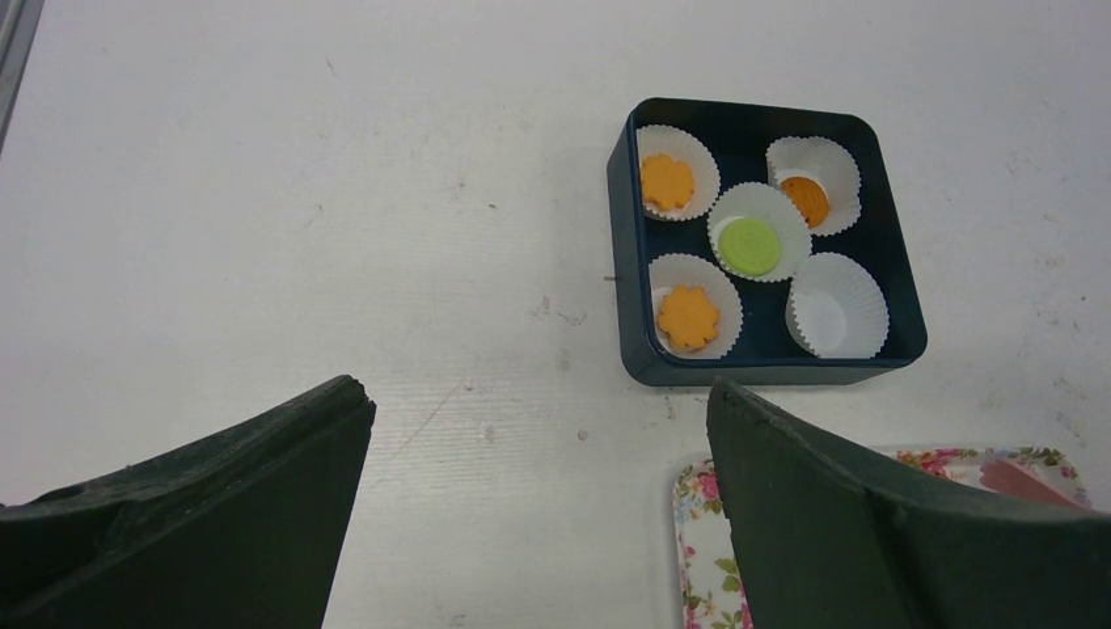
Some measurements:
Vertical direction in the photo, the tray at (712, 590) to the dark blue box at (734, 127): up.
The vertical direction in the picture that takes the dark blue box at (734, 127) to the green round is down.
